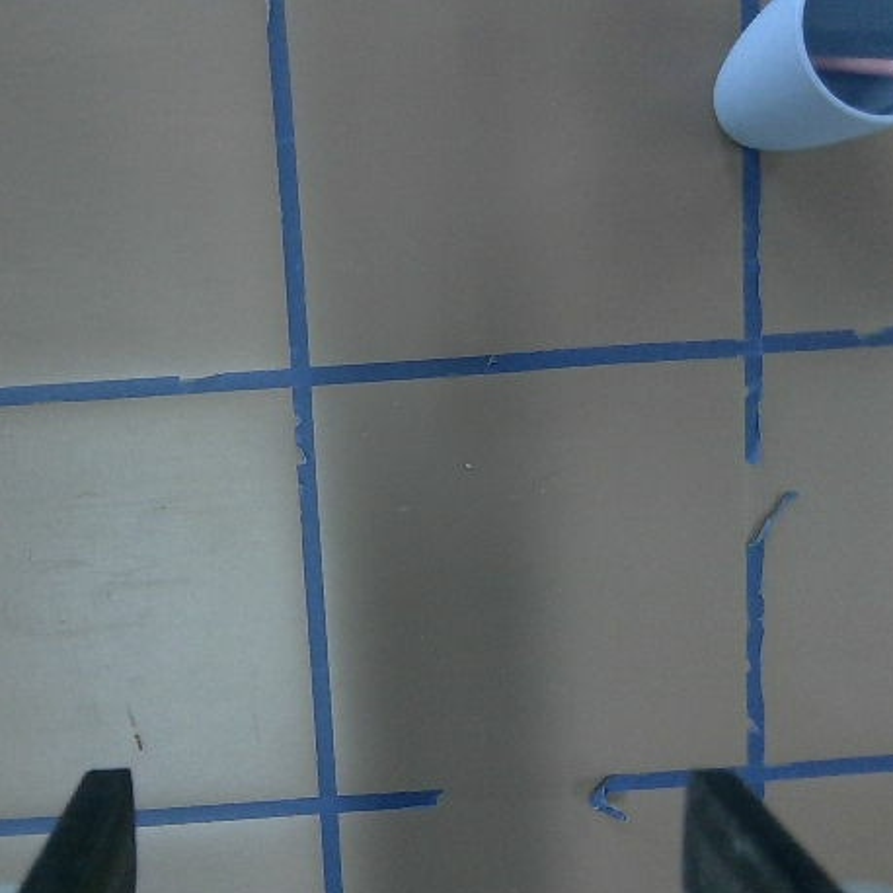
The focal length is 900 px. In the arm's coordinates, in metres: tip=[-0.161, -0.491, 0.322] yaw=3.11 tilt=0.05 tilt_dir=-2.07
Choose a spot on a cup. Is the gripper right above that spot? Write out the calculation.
Cup: at (776, 104)
Spot straight below the gripper: (347, 531)
Offset right in the picture ~ 0.192 m
Offset up in the picture ~ 0.197 m
Picture right, in the arm's axes = (cos(yaw), sin(yaw)) = (cos(3.11), sin(3.11)) = (-1.000, 0.032)
Picture up, in the arm's axes = (-sin(yaw), cos(yaw)) = (-0.032, -1.000)
Move = offset right * picture right + offset up * picture up = 0.192 * (-1.000, 0.032) + 0.197 * (-0.032, -1.000) = (-0.198, -0.191) m
Target = tip + move = (-0.161, -0.491) + (-0.198, -0.191) = (-0.359, -0.682) m
Distance to move = sqrt((-0.198)**2 + (-0.191)**2) = 0.275 m
Lined up (within 0.02 m)? 0.275 >= 0.02, so no
